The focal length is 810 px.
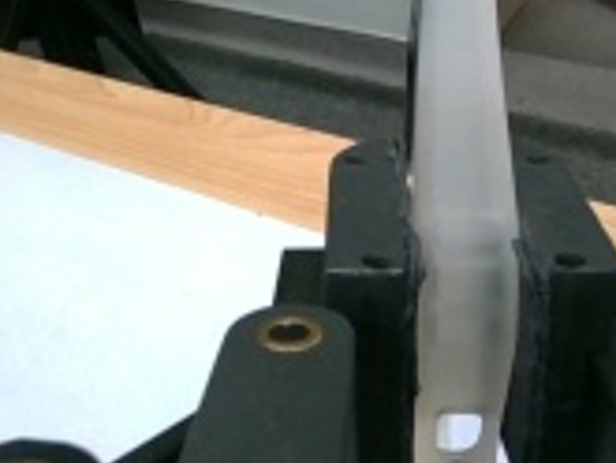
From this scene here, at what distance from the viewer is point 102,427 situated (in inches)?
13.49

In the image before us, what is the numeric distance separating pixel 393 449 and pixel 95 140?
484 mm

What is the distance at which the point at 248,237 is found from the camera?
0.41 m

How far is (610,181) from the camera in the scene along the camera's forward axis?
132.7 cm

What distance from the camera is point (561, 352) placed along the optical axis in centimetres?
7.7

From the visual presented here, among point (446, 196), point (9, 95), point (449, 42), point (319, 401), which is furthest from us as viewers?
point (9, 95)

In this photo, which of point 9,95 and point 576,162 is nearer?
point 9,95

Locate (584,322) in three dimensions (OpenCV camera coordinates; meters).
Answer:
(0.026, 0.009, 0.076)

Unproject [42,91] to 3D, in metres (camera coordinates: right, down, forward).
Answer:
(-0.189, -0.102, 0.592)

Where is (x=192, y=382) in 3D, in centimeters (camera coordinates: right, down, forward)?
(-4.7, 6.3, 35.2)

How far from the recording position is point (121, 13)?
1.58 metres

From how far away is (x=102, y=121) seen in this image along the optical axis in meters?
0.55

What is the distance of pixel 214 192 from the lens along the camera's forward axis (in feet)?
1.57

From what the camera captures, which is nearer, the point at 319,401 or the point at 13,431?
the point at 319,401

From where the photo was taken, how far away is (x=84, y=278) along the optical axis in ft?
1.35

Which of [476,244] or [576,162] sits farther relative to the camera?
[576,162]

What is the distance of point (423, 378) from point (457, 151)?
0.03m

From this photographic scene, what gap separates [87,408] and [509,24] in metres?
1.57

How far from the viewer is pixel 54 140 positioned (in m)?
0.54

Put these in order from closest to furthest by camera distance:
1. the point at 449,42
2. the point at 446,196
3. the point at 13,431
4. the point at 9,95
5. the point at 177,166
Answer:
the point at 446,196
the point at 449,42
the point at 13,431
the point at 177,166
the point at 9,95

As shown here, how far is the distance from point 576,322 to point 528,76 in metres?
1.59

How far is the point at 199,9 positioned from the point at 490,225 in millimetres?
1844

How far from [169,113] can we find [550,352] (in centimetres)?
49.2
